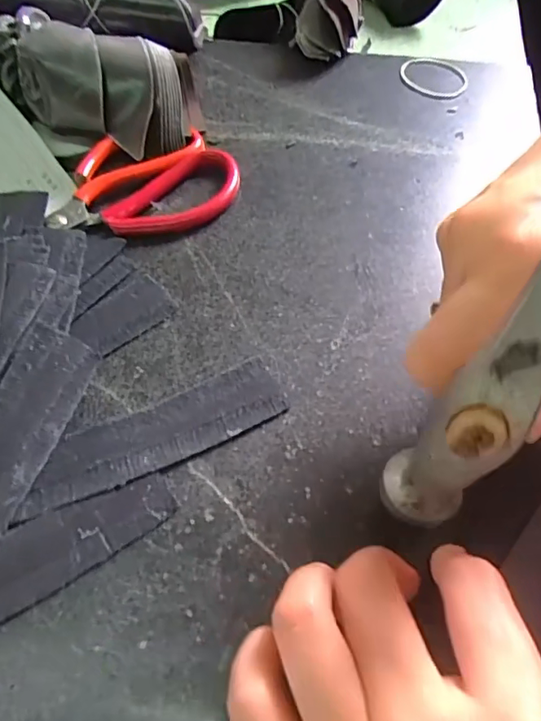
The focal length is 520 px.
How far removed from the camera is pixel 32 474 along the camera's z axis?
8.82 inches

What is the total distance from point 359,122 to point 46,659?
36.5 cm

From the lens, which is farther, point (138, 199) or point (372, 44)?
point (372, 44)

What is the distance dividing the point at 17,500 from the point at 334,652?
148 mm

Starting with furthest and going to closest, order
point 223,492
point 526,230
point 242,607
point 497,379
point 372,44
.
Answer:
point 372,44
point 223,492
point 242,607
point 526,230
point 497,379

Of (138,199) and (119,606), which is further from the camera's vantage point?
(138,199)

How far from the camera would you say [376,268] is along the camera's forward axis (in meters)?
0.29

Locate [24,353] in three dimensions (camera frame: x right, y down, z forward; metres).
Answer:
(-0.113, -0.003, 0.238)

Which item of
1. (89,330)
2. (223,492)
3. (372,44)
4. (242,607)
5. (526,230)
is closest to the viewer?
(526,230)

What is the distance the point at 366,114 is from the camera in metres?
0.38

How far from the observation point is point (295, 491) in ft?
0.74

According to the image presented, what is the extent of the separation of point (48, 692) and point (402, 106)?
403 mm

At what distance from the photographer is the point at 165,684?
18.7 centimetres

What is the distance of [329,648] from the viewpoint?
13.9 cm

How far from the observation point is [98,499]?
221 millimetres

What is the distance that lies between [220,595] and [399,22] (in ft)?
1.76

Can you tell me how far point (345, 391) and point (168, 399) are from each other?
0.280 ft

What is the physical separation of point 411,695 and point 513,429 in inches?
2.84

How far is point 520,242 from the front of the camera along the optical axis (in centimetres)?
15.4

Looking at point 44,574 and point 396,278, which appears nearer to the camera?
point 44,574

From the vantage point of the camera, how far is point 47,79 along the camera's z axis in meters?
0.34

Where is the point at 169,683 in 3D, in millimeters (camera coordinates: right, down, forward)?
(-36, 116, 188)

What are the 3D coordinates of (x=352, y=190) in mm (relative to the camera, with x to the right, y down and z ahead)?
(53, -110, 331)
